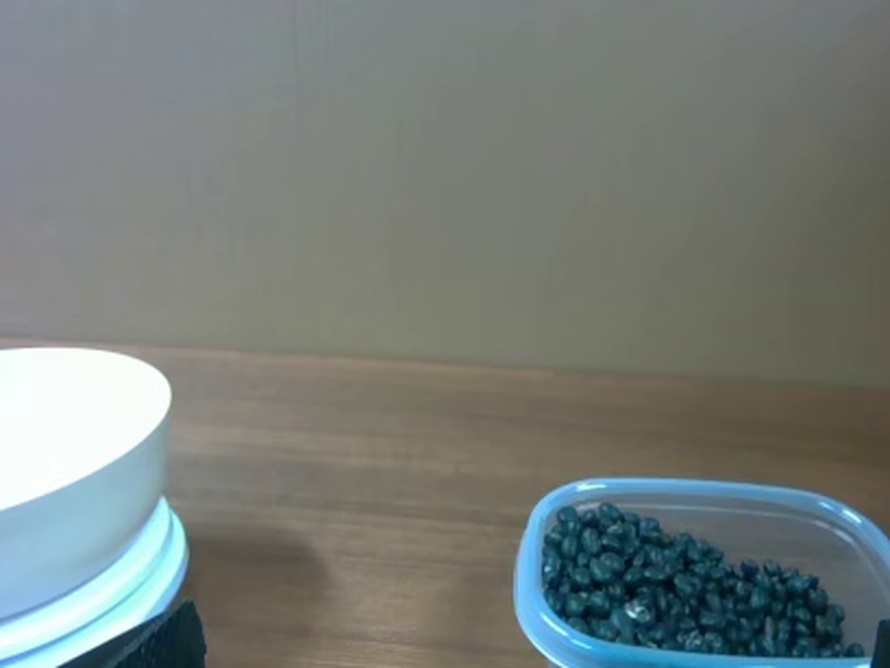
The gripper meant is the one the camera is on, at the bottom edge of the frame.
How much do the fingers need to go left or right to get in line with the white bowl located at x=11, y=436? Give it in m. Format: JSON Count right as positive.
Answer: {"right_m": -0.283}
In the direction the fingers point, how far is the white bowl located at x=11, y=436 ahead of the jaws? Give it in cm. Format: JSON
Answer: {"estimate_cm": 25.0}
